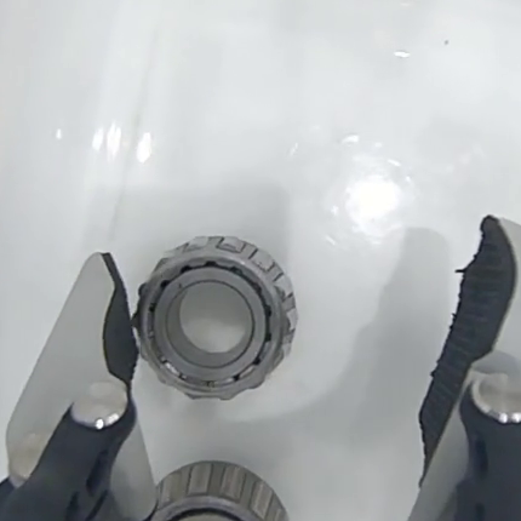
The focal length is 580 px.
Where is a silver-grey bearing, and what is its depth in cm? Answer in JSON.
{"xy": [217, 305], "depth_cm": 13.2}
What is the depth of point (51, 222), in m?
0.146
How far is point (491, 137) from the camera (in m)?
0.139
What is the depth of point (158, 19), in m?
0.141
